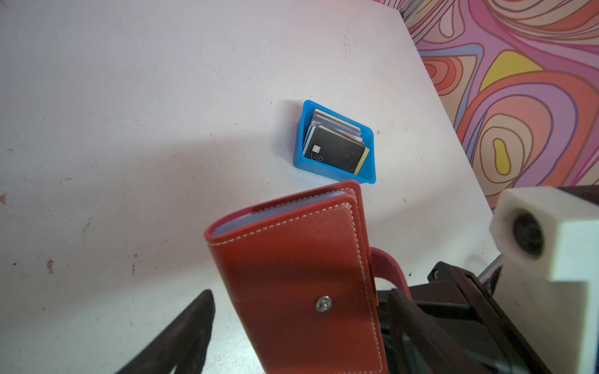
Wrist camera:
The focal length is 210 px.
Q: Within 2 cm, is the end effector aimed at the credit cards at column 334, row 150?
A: no
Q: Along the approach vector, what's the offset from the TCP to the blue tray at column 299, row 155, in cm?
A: around 19.6 cm
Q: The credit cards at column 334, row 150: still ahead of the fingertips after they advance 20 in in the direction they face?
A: no
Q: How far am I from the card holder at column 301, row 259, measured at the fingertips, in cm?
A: around 2.7 cm
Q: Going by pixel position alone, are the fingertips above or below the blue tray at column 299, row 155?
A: below
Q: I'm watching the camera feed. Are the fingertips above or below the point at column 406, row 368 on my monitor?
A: above
